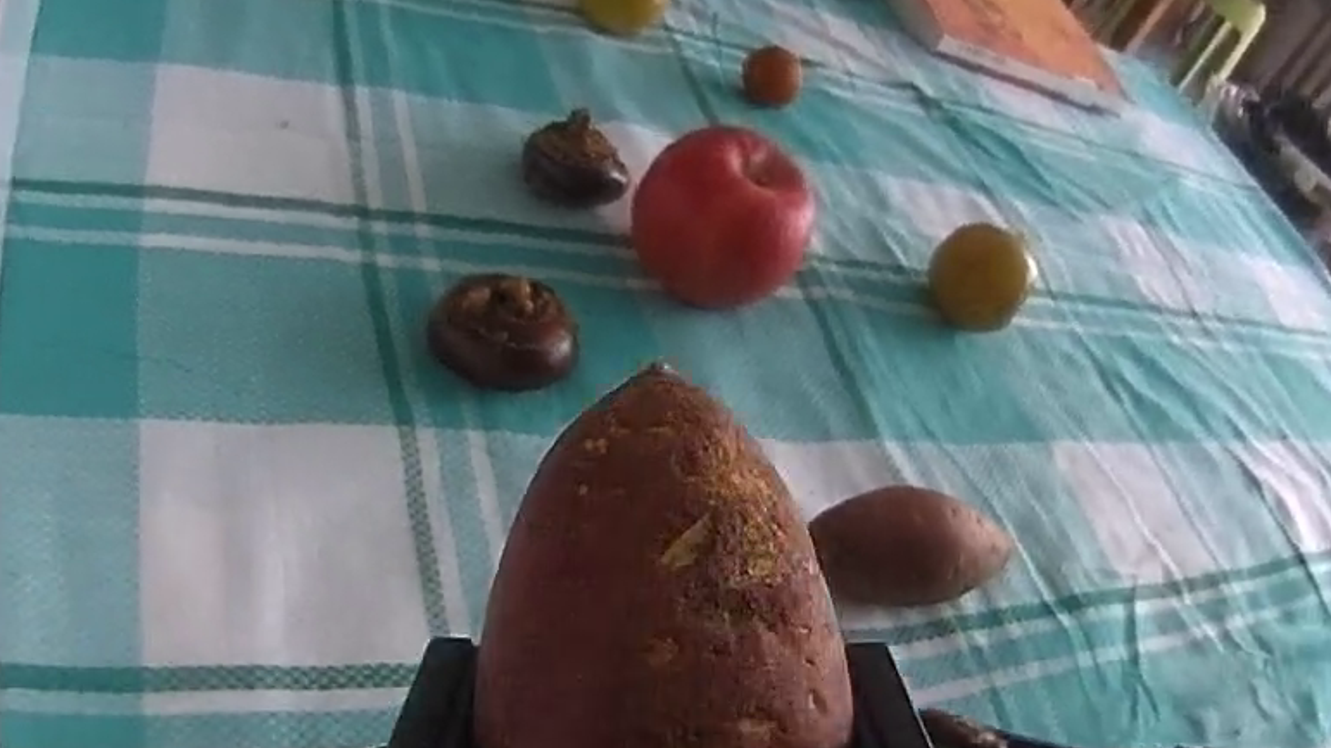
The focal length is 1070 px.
For the apple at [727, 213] and the sweet potato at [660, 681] to be equally far from the camera by moving only the apple, should the apple go away from the camera or toward the camera?
A) toward the camera
B) away from the camera
A
Would it be wrong to deny that the apple is to the right of the yellow-green fruit at [986, 268], from the camera's perspective?
A) no
B) yes
A
Leaving out the nearer of the sweet potato and the yellow-green fruit at [986, 268] to the camera, is the yellow-green fruit at [986, 268] the one left?
A) no
B) yes
B
If the photo is flipped horizontally, on which side of the sweet potato would the yellow-green fruit at [986, 268] appear: left or right?
A) right
B) left
B
